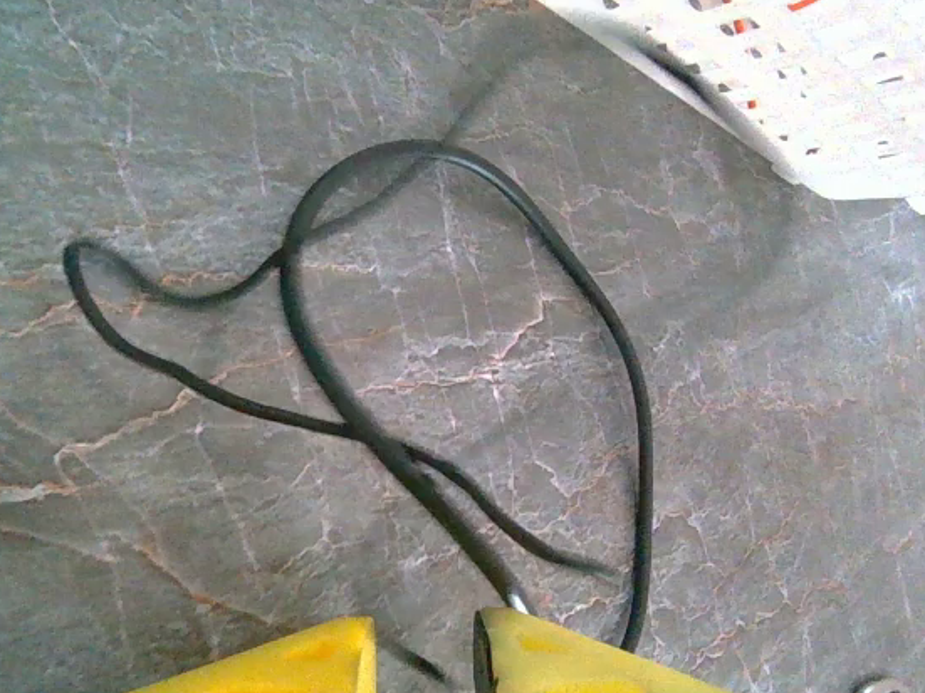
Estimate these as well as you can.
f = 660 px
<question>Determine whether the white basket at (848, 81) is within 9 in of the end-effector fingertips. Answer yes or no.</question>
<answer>yes</answer>
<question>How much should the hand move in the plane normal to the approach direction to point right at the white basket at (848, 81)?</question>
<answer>right: 3.5 in; up: 2.9 in</answer>
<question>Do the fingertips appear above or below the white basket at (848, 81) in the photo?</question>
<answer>below</answer>
